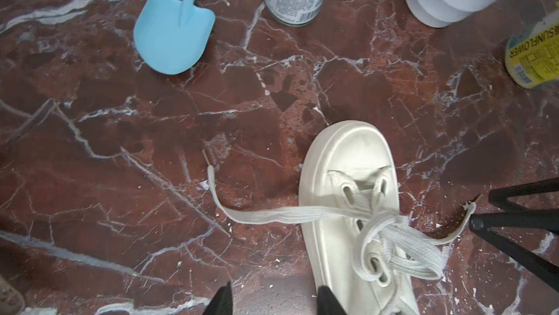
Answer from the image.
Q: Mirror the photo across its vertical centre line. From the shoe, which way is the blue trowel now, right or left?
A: right
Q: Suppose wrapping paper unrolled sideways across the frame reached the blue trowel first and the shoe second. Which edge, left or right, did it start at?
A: left
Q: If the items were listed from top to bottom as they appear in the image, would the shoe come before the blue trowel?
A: no
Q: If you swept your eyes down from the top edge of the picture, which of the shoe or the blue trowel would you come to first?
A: the blue trowel
